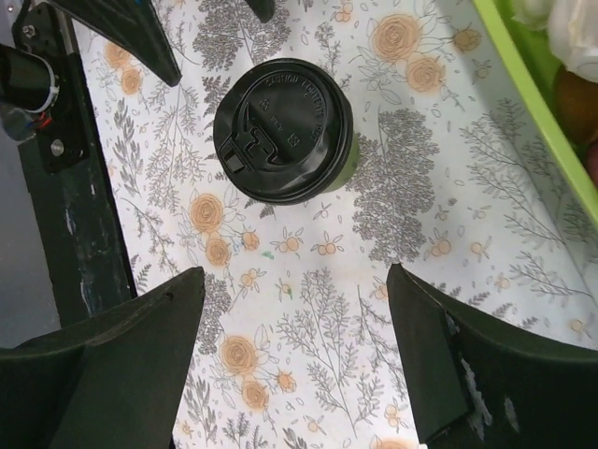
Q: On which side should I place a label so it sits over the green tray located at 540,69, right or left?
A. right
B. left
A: A
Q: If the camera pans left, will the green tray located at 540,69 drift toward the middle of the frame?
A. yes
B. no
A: B
